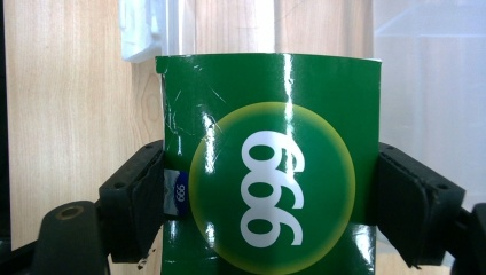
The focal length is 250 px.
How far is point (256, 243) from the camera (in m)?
0.079
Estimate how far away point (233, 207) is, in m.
0.078
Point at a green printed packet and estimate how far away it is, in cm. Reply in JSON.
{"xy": [272, 114], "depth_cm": 7.5}
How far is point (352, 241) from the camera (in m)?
0.082
